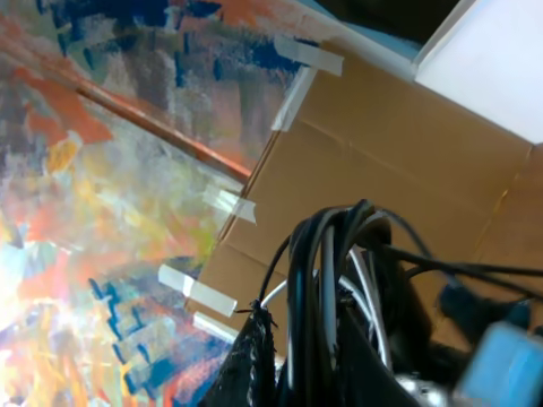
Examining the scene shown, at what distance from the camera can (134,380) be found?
102.9 cm

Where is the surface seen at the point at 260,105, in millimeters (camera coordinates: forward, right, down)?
(969, -27, -258)

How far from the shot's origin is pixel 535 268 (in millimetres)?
667

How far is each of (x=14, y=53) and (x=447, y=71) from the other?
1.14m

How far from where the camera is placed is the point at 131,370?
40.50 inches

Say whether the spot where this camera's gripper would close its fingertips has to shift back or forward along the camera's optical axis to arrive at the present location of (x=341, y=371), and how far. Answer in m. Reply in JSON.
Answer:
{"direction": "back", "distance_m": 0.027}

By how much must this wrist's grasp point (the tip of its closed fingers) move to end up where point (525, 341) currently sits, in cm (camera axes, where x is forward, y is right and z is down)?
(5.1, 10.1, 2.3)

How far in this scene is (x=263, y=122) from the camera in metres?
0.97

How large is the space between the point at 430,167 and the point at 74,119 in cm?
96.5

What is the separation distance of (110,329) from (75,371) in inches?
6.25

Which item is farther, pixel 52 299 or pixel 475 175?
pixel 52 299

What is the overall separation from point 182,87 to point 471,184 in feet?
2.62

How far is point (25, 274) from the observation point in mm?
1051

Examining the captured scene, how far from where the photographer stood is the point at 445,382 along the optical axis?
0.23 metres

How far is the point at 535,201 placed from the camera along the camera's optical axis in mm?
770

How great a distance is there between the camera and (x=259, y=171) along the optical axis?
3.181 ft

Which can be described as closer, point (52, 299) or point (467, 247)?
point (467, 247)

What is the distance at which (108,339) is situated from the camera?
1.03m

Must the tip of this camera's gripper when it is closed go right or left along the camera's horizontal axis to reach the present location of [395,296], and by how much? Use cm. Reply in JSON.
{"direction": "right", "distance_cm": 7.5}

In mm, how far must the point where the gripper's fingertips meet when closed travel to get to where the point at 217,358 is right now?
998

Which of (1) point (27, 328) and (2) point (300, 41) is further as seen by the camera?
(1) point (27, 328)

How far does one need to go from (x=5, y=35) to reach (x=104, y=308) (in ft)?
2.63

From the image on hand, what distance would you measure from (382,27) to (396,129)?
0.26 m

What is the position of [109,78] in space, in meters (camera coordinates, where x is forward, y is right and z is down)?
(1.011, -0.439, -0.340)

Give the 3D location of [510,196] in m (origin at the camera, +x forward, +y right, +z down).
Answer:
(0.874, 0.592, -0.018)
